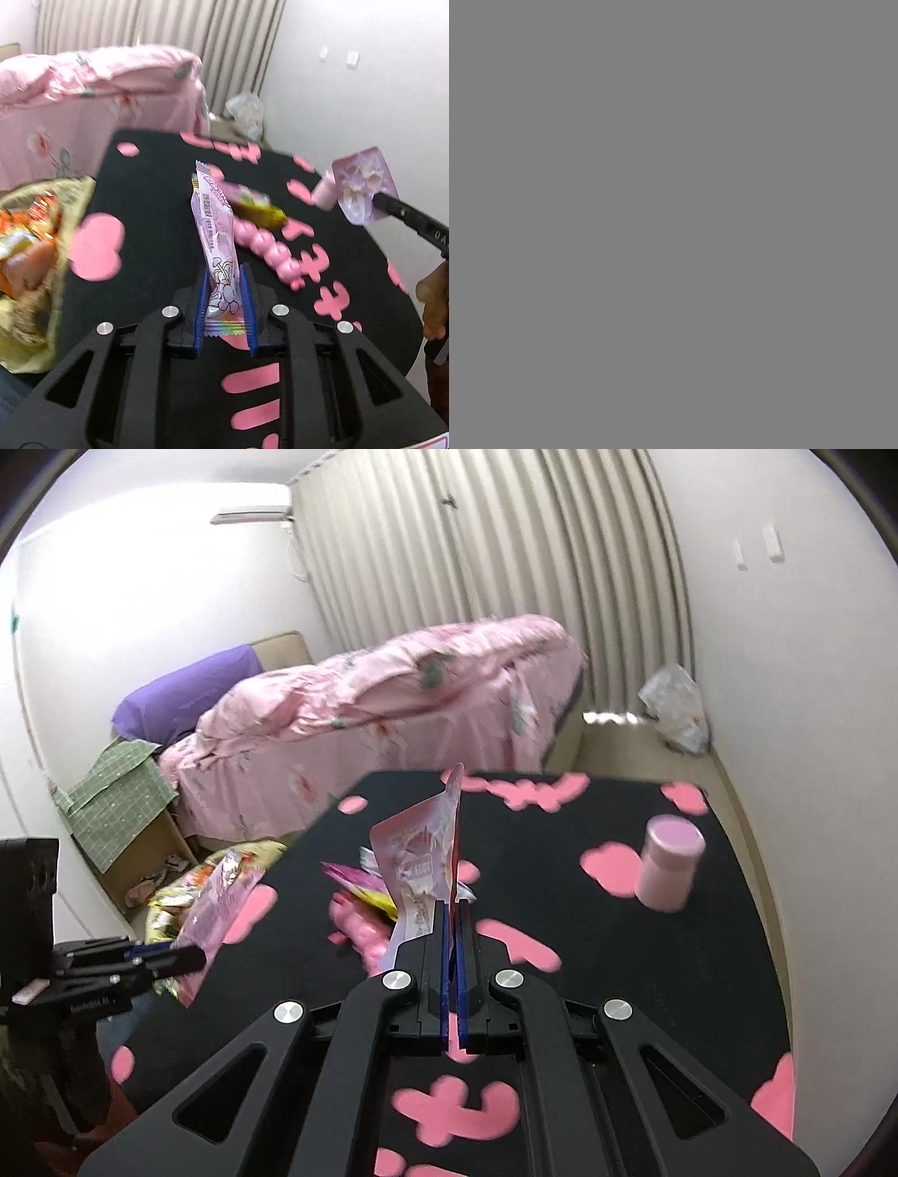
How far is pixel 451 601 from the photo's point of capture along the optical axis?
2057 millimetres

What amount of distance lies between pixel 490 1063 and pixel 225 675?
246.8 centimetres

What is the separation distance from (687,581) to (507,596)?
1174 mm

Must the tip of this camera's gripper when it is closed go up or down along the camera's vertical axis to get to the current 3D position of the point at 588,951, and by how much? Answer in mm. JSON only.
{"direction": "down", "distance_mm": 60}

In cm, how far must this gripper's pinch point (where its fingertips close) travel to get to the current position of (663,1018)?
17.8

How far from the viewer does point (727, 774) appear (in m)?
1.114

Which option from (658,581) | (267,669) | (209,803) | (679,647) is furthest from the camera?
(267,669)

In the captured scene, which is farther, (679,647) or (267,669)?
(267,669)

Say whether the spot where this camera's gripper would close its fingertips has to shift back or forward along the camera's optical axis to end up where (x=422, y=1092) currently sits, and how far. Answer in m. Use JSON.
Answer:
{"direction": "forward", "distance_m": 0.038}

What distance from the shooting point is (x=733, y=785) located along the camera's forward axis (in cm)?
104.9

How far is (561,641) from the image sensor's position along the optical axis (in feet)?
3.593

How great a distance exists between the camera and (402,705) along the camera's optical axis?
0.573 m

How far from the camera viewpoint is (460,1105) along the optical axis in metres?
0.156

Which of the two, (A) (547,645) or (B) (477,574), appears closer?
(A) (547,645)

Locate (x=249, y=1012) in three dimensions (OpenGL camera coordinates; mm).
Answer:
(-164, -154, -219)

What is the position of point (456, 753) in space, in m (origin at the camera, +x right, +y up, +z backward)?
(0.010, 0.122, -0.580)

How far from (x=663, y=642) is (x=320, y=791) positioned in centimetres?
207.9

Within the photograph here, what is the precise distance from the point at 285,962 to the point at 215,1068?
0.252 meters

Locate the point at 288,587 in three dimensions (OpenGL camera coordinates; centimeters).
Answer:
(-135.4, 199.8, -216.9)

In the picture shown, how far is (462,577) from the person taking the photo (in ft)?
6.255

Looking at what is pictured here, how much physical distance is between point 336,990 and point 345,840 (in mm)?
215

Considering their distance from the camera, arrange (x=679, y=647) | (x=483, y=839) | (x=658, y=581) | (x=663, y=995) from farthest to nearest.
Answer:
(x=679, y=647) → (x=658, y=581) → (x=483, y=839) → (x=663, y=995)

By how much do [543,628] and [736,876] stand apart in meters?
1.056

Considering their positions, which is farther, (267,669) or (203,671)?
(267,669)

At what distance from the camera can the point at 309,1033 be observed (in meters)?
0.064

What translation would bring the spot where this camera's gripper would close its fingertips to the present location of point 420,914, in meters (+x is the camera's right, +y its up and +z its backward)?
(-0.014, -0.002, -0.017)

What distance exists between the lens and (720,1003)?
166mm
